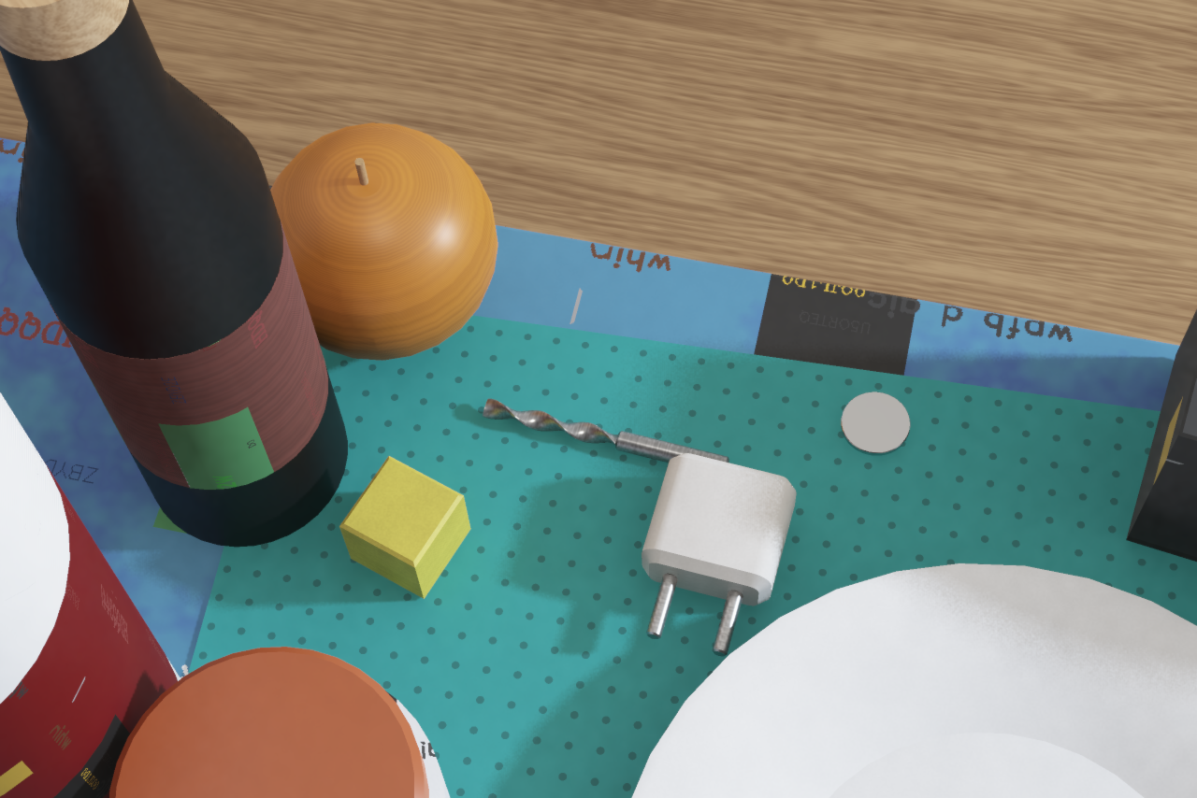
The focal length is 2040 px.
Along the camera's viewing axis, the cube at pixel (406, 526) is 57 centimeters out.
From where the picture was taken, the bottle at pixel (170, 276) is about 47 centimeters away.
The camera sees the coin at pixel (875, 423) at a depth of 61 centimeters.
